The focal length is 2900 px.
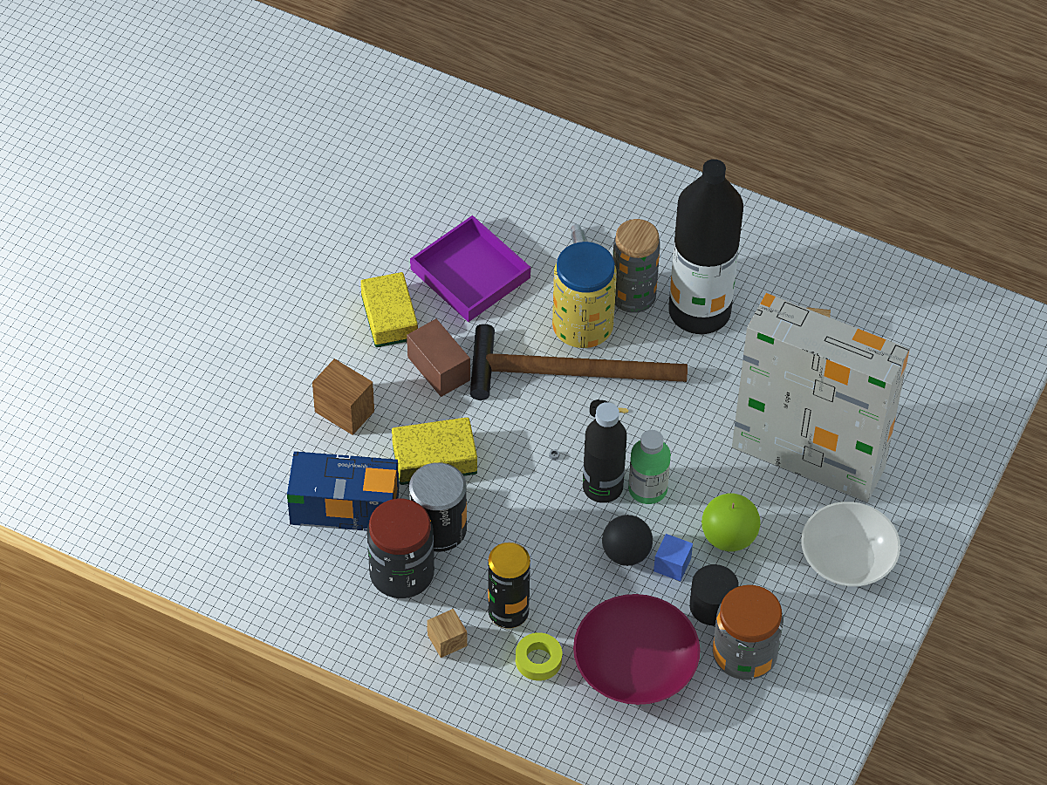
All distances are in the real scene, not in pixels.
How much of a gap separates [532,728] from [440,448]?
1.375 feet

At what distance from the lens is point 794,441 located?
3.841m

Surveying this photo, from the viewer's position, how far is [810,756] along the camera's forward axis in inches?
143.89

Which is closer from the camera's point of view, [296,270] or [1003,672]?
[296,270]

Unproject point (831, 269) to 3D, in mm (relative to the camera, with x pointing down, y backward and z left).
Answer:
(-173, -4094, -434)

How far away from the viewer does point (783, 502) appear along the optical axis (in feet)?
12.699

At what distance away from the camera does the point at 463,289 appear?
4064mm

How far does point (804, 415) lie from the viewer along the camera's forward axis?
3.784 m

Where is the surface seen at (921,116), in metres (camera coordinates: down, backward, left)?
(-0.505, -5.302, -0.728)

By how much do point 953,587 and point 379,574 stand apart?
133.1 centimetres

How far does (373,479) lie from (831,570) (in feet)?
2.007

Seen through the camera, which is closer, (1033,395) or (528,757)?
(528,757)

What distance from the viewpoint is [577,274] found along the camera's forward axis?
12.816ft

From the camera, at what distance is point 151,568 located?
3802 millimetres

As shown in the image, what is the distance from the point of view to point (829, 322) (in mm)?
3699

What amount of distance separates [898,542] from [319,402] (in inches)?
31.36

